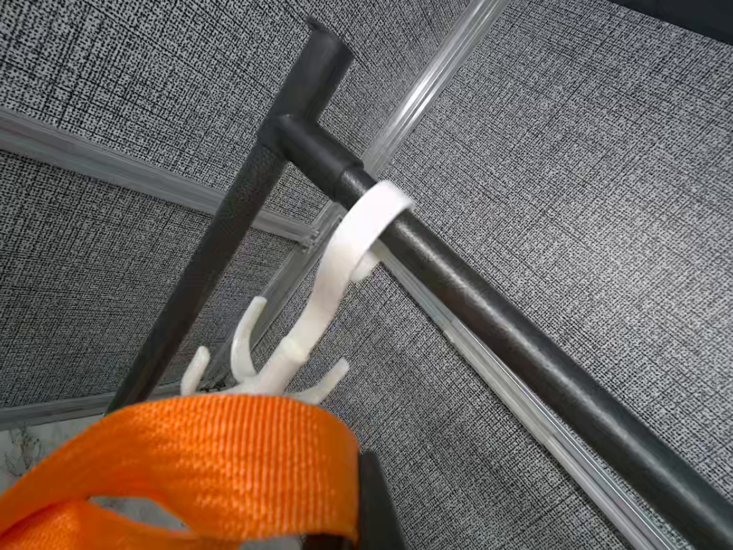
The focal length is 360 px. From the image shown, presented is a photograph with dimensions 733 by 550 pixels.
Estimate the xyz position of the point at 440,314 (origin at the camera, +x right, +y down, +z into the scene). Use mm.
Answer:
(116, 58, 565)

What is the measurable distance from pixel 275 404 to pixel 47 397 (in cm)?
67.5

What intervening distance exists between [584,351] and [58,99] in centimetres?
67.6

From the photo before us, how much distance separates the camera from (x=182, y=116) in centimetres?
43.2

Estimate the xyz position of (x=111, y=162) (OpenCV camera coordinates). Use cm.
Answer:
(-28.7, -11.8, 38.9)

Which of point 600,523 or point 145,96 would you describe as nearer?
point 145,96

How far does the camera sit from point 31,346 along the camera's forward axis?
0.469m

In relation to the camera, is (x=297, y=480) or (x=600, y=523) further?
(x=600, y=523)

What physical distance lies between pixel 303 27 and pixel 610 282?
51.7cm

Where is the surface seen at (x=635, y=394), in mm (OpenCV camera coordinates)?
(339, 141, 458)

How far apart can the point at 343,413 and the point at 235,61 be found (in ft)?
1.834

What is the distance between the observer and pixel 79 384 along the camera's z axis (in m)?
0.561

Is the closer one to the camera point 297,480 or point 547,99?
point 297,480

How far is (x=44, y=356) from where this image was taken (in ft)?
1.612

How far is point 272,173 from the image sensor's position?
0.513ft

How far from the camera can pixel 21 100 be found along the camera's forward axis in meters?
0.330

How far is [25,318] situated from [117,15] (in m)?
0.366

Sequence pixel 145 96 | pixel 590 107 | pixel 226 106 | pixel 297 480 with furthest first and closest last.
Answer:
1. pixel 590 107
2. pixel 226 106
3. pixel 145 96
4. pixel 297 480

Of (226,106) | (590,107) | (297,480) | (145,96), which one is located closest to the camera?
(297,480)

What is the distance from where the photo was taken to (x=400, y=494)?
1.953 feet

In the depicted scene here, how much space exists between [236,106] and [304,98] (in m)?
0.374

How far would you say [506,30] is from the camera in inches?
24.02

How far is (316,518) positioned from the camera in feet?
0.226
